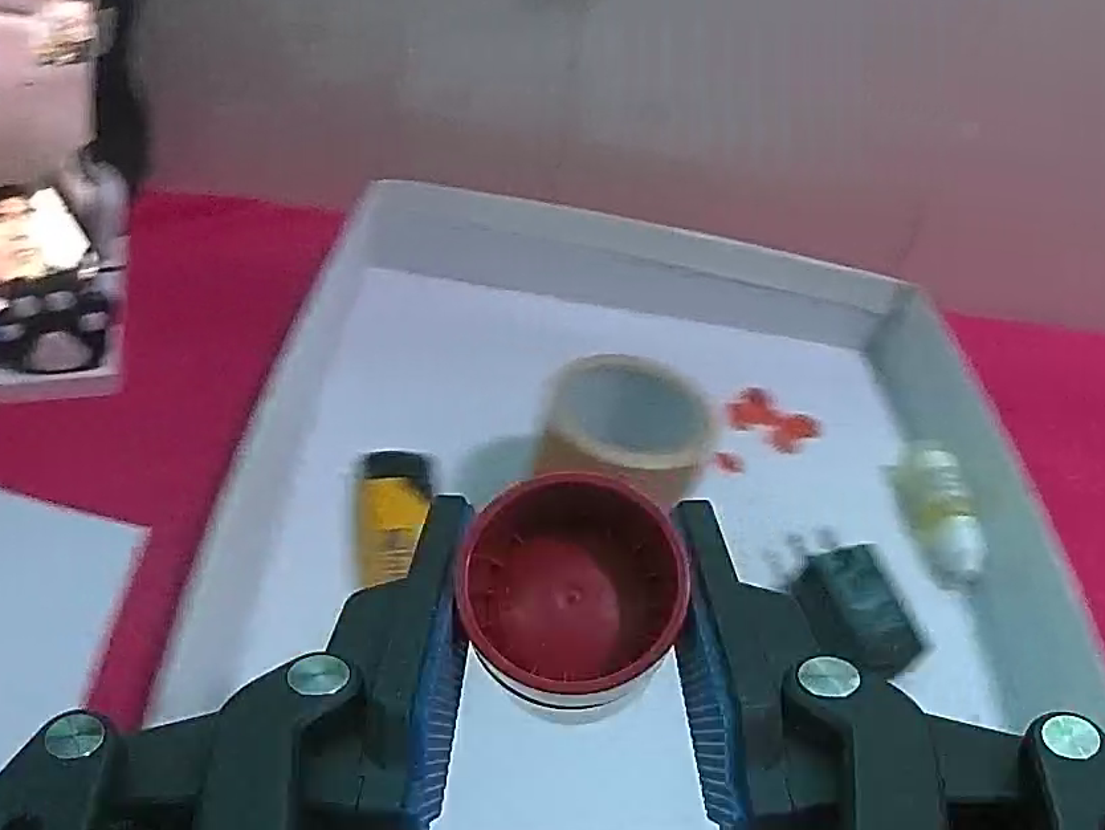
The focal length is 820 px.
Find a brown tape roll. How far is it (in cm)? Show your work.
Pixel: (624, 416)
Edge pixels: (547, 405), (710, 448)
Span in the image = √((710 − 547)² + (448 − 405)²) = 169 px
Real span ≈ 4.8 cm
Distance from the camera = focal length × real span ÷ span in the image = 820 × 4.8 ÷ 169 = 23.3 cm
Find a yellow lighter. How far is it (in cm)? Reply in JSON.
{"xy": [395, 483], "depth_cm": 24.0}
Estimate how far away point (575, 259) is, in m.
0.350
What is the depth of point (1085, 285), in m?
0.430
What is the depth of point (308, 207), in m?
0.377
